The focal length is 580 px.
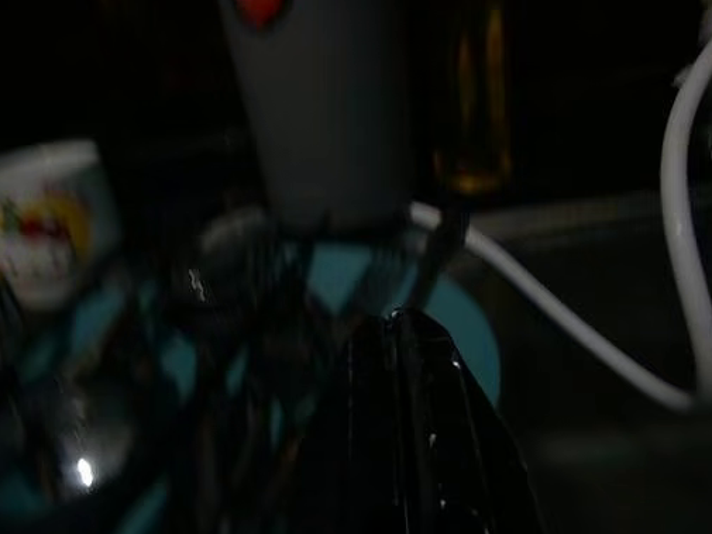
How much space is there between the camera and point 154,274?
30.5 centimetres

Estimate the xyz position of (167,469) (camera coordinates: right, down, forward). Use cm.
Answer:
(-6.3, 6.7, 18.9)

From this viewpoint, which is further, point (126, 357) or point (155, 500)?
point (126, 357)

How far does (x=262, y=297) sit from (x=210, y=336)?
3.2 cm

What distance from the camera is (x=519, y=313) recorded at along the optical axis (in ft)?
1.31

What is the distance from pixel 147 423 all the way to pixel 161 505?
0.05 m

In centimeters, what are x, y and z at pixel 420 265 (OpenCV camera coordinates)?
(3.0, -0.1, 27.3)

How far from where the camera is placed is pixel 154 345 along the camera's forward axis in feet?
0.86

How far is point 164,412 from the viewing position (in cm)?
22.3

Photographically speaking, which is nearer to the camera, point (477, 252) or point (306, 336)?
point (306, 336)

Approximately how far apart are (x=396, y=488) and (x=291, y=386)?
158 millimetres

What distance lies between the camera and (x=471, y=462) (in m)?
0.07

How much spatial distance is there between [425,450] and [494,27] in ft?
1.21

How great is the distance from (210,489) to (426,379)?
0.12m

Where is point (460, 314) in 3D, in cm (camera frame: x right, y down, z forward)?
(4.2, 1.9, 23.1)

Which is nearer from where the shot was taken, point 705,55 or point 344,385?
point 344,385

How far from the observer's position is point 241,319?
26.4cm

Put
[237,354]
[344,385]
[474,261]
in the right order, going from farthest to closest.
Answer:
[474,261] → [237,354] → [344,385]

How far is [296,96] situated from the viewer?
34.8cm

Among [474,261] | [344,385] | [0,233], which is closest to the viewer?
[344,385]

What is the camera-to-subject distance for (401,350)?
0.294 ft

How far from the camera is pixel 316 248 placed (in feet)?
1.04

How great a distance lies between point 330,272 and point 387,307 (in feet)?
0.17
